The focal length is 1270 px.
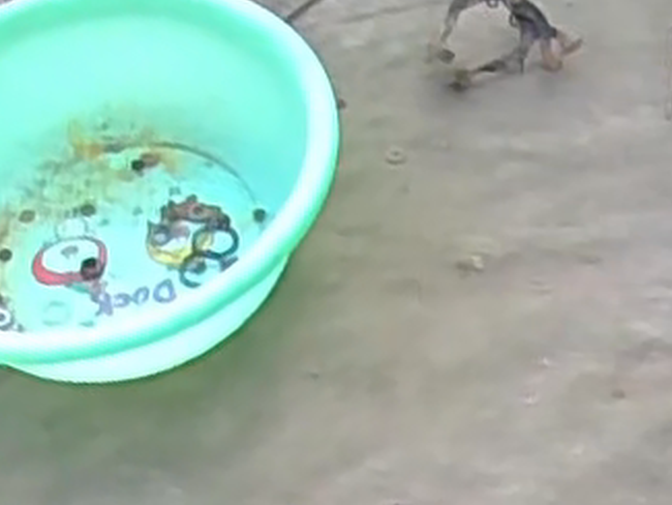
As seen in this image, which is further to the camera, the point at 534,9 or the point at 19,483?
the point at 534,9

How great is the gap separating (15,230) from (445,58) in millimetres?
370

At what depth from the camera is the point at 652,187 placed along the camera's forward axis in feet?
3.156

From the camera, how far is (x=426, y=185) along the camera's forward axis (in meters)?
0.993

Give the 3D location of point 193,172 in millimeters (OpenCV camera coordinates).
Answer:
(-115, -64, 1026)

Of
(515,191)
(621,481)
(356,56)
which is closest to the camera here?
(621,481)

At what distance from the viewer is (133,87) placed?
1027 mm

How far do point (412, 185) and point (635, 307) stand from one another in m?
0.202

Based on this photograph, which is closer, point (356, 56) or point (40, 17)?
point (40, 17)

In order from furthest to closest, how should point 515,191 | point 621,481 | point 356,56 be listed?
point 356,56
point 515,191
point 621,481

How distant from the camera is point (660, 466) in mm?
822

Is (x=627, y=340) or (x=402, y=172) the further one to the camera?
(x=402, y=172)

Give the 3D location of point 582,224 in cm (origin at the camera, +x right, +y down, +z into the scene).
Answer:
(18.6, -2.1, 95.2)

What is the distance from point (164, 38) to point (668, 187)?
15.90 inches

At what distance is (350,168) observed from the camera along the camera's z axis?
1.013m

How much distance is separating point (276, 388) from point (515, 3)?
1.265ft

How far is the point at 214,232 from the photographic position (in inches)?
39.42

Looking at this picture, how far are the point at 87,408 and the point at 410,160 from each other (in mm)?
317

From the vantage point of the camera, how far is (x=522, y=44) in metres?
1.057

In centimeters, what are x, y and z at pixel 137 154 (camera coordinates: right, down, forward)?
(-16.2, -8.0, 104.0)

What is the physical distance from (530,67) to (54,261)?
0.417 metres

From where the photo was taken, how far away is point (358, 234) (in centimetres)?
98.0

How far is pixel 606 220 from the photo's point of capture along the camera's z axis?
95.0 cm
